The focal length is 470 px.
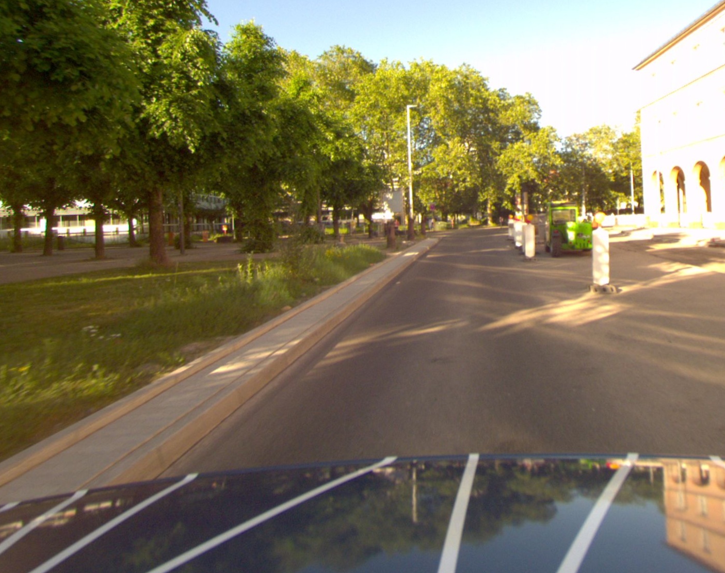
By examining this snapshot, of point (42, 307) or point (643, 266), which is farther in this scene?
point (643, 266)

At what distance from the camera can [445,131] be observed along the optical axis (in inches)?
1847

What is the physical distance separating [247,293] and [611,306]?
609 centimetres

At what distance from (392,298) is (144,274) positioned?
8.54 metres

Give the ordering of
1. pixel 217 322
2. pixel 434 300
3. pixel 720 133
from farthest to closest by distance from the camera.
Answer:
pixel 720 133 → pixel 434 300 → pixel 217 322

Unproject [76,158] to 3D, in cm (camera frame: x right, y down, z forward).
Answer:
(-676, -326, 1328)

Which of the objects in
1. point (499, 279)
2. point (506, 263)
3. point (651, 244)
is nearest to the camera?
point (499, 279)

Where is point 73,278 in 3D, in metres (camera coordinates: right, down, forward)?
(-8.02, -0.41, 16.20)

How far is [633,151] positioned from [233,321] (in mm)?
56072

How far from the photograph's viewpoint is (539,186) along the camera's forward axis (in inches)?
2133

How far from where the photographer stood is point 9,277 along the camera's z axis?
18658 mm

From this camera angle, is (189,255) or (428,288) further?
(189,255)

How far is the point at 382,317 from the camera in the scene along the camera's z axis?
8.12 meters

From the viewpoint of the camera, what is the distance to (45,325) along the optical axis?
8.61 meters

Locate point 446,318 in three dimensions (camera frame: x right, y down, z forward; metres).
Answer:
(1.43, 0.53, 7.69)

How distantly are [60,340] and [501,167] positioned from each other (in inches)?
2086

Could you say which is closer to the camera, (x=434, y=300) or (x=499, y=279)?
(x=434, y=300)

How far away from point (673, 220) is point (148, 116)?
33.5m

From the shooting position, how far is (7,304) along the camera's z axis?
11104 mm

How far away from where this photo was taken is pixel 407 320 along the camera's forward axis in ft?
25.6

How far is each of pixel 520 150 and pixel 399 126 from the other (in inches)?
490

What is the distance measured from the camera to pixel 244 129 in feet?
51.0

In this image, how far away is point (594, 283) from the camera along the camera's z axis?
999 cm
